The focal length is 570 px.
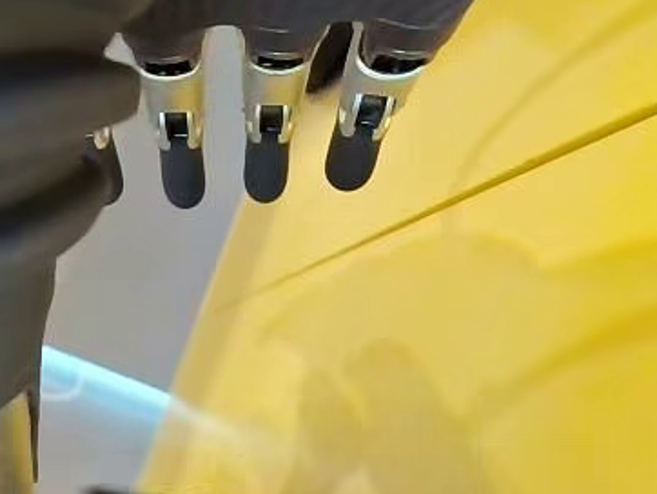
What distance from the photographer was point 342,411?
0.784 feet

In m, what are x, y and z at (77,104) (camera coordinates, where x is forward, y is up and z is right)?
(0.052, 0.014, -0.024)

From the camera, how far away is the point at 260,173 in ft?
0.57

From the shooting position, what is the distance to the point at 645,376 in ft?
0.45

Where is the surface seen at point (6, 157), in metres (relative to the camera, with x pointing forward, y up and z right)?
(0.048, 0.008, -0.029)

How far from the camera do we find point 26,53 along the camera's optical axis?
0.154ft

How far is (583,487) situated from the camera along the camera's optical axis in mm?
135

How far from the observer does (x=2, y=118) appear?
0.04 meters

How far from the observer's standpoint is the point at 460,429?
0.17 meters

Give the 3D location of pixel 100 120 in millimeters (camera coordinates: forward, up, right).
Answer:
(55, 13, -23)

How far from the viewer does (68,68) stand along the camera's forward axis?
0.165ft

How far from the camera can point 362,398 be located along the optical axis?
231 mm
